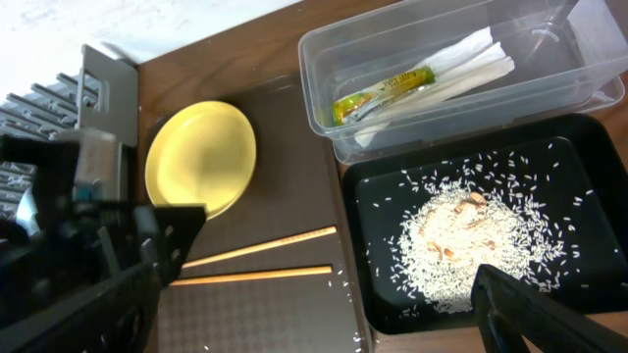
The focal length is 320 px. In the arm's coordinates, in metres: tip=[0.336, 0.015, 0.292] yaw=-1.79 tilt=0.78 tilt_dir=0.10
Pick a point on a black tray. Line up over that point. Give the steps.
Black tray: at (590, 170)
Going straight down, the gripper lands at: (387, 279)
Gap right in the image ~ 0.218 m
Gap up in the image ~ 0.112 m
Image right, in the arm's axes = (cos(yaw), sin(yaw)) = (cos(-1.79), sin(-1.79)) = (-0.217, -0.976)
Image up, in the arm's axes = (-sin(yaw), cos(yaw)) = (0.976, -0.217)
Move = gap right * image right + gap up * image up = 0.218 * (-0.217, -0.976) + 0.112 * (0.976, -0.217) = (0.062, -0.237) m
New position = tip + move = (0.336, 0.015) + (0.062, -0.237) = (0.398, -0.222) m
Length of the move = sqrt(0.062**2 + (-0.237)**2) = 0.245 m
Lined up already (within 0.02 m)? 0.245 >= 0.02, so no
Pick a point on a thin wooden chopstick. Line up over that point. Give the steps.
Thin wooden chopstick: at (328, 230)
Going straight down, the gripper lands at: (387, 279)
Gap right in the image ~ -0.069 m
Gap up in the image ~ 0.057 m
Image right, in the arm's axes = (cos(yaw), sin(yaw)) = (cos(-1.79), sin(-1.79)) = (-0.217, -0.976)
Image up, in the arm's axes = (-sin(yaw), cos(yaw)) = (0.976, -0.217)
Move = gap right * image right + gap up * image up = -0.069 * (-0.217, -0.976) + 0.057 * (0.976, -0.217) = (0.071, 0.055) m
New position = tip + move = (0.336, 0.015) + (0.071, 0.055) = (0.407, 0.070) m
Length of the move = sqrt(0.071**2 + 0.055**2) = 0.090 m
Lined up already (within 0.02 m)? 0.090 >= 0.02, so no
